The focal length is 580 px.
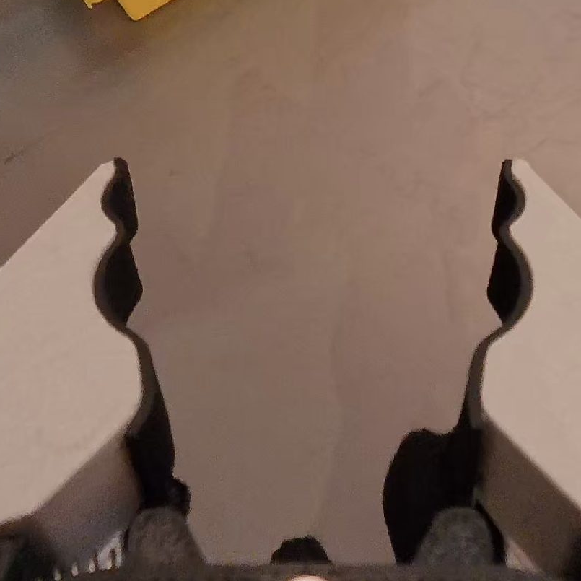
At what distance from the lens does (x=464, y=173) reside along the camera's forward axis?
0.245 metres

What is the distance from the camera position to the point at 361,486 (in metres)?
0.208

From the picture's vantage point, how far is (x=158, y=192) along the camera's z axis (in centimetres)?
28.5

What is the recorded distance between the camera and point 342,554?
0.660 feet

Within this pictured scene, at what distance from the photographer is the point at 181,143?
29.5 centimetres

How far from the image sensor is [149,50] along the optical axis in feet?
1.087

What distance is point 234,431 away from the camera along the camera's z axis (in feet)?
0.744
